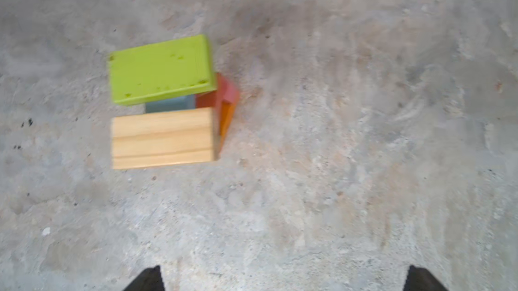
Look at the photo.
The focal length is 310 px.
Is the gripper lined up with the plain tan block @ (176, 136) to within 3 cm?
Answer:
No
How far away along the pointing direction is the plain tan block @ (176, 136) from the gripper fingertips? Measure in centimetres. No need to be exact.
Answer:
9 cm
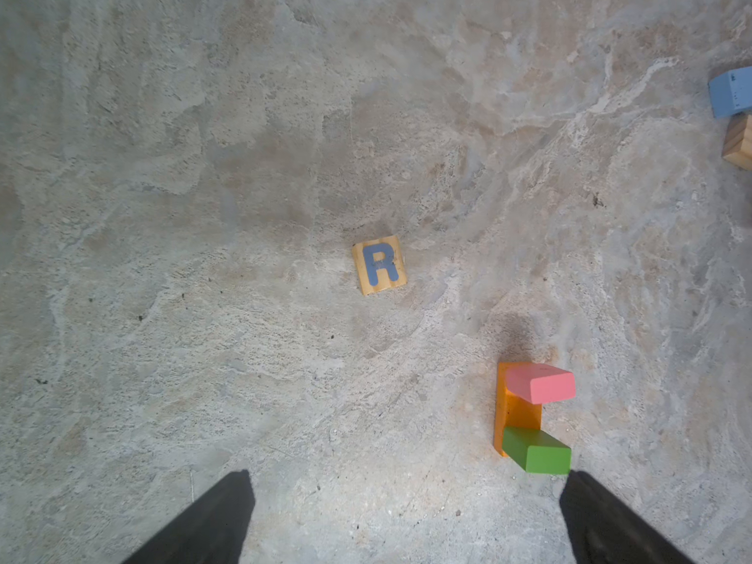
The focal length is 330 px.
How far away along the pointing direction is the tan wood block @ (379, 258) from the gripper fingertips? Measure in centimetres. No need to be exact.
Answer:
14 cm
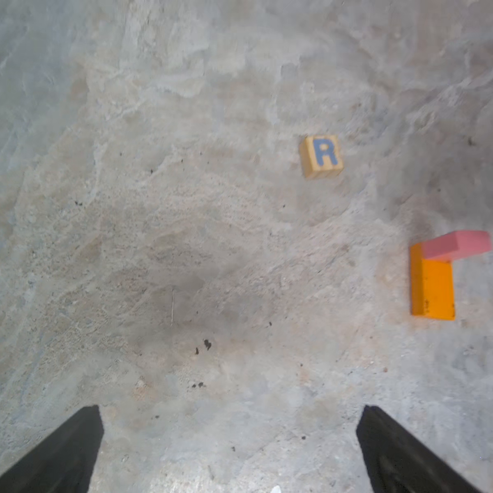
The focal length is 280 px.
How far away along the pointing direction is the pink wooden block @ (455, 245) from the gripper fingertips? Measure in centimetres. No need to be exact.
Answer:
12 cm
